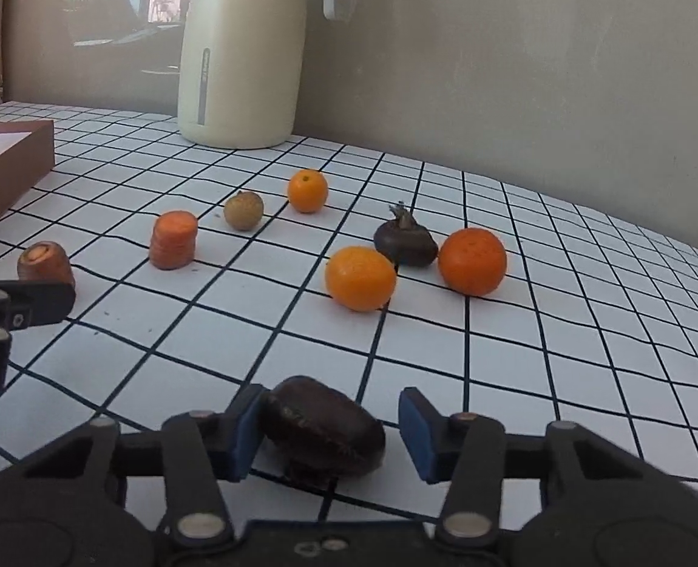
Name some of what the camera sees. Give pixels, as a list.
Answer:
- dark water chestnut (326, 439)

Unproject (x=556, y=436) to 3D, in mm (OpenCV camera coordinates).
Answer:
(43, 31, 83)

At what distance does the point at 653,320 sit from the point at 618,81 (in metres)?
0.322

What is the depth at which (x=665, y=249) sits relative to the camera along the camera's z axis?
1.437 feet

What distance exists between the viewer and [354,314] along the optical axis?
0.243 m

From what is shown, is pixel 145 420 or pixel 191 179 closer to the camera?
pixel 145 420

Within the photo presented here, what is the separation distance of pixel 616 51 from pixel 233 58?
0.439 m

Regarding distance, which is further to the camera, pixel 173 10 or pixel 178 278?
pixel 173 10

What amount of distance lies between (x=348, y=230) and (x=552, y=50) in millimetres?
356

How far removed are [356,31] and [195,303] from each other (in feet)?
1.370

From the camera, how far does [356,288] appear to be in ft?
0.751

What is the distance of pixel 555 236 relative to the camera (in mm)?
396

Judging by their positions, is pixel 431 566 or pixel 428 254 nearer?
pixel 431 566

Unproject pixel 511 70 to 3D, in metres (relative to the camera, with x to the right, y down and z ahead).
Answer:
(0.192, -0.251, 0.469)

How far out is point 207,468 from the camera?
7.2cm

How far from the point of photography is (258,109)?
0.435 metres

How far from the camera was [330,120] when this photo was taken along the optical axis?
0.547 metres

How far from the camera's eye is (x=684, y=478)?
16.3cm
